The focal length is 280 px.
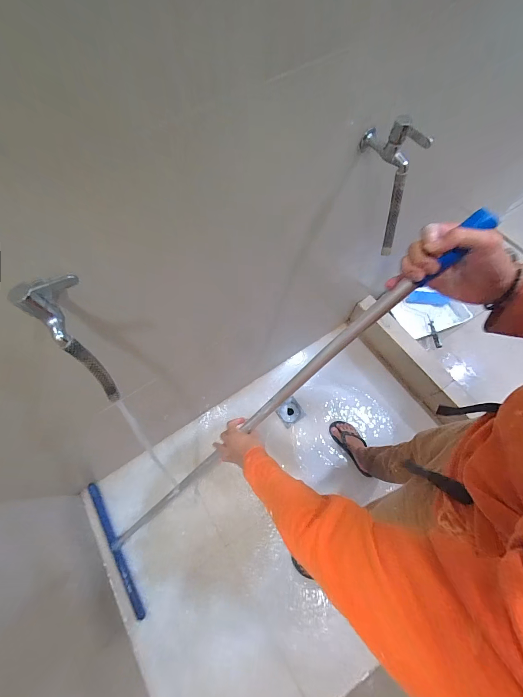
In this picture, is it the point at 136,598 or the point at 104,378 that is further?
the point at 136,598

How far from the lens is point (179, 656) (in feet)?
3.244

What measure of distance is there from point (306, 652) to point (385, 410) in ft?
3.132

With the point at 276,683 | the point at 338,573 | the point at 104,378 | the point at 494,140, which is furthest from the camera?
the point at 494,140

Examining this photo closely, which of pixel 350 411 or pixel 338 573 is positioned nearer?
pixel 338 573

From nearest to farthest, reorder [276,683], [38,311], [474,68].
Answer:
1. [38,311]
2. [474,68]
3. [276,683]

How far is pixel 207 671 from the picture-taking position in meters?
0.974

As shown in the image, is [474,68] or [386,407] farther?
[386,407]

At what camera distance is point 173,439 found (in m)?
1.246

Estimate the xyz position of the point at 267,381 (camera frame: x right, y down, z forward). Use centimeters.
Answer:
(2.8, 16.3, 140.1)

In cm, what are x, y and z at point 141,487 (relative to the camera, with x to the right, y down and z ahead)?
(-52.7, 60.7, 122.6)

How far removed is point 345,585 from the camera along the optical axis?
249 mm

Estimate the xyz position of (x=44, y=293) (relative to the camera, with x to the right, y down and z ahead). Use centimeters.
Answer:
(-27.6, -7.0, 35.7)

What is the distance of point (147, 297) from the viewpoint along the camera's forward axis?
109.9 centimetres

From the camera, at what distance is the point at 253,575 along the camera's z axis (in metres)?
1.101

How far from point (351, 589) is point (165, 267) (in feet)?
3.264

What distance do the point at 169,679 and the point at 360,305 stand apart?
1592 millimetres

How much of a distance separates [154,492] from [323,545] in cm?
102.2

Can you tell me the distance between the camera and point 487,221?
0.321 m

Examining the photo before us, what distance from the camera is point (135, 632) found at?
102.4 cm

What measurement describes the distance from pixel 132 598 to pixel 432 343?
165.6cm

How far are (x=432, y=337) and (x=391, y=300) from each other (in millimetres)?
1155

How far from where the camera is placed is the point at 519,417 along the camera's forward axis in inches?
12.82
